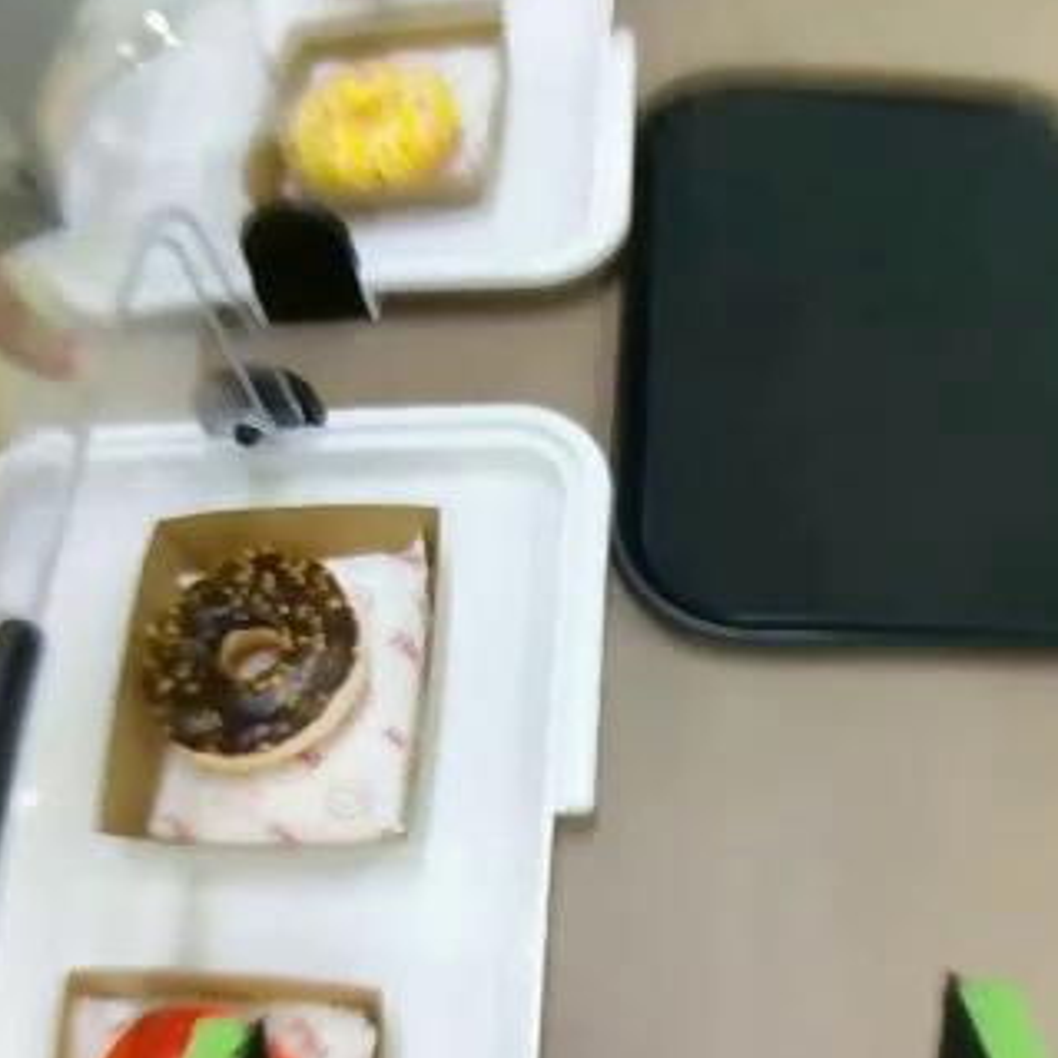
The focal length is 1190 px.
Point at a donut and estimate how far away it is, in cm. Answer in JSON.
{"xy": [253, 661], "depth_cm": 48.3}
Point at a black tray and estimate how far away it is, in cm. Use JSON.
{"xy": [900, 412], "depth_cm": 51.6}
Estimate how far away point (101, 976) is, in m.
0.436
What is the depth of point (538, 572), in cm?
50.0
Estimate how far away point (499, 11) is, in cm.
62.0
